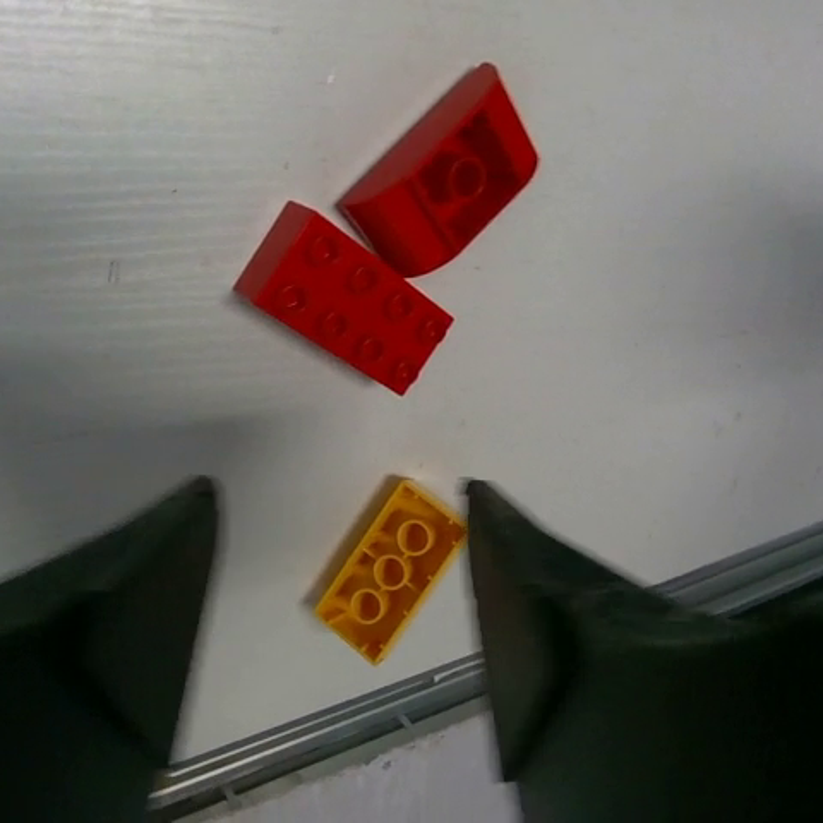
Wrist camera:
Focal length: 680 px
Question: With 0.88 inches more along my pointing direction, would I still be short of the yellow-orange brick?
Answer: Yes.

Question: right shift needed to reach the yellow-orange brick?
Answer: Yes.

